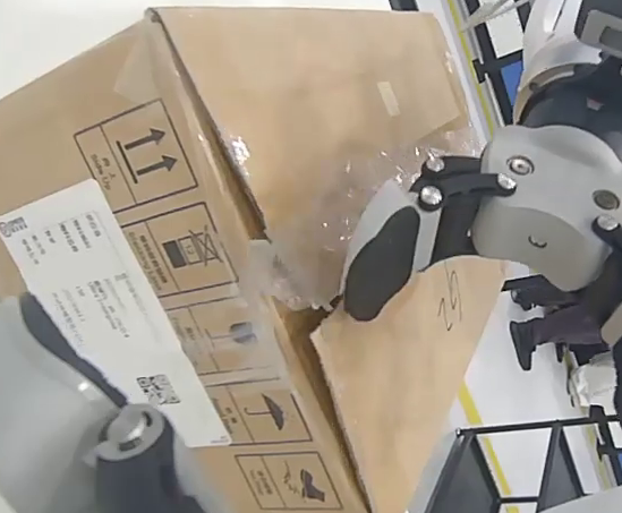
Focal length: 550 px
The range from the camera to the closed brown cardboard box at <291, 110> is 24.1 centimeters.
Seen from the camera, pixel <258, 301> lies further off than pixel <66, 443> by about 13.8 centimeters.
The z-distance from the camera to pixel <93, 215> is 24.3 centimeters.
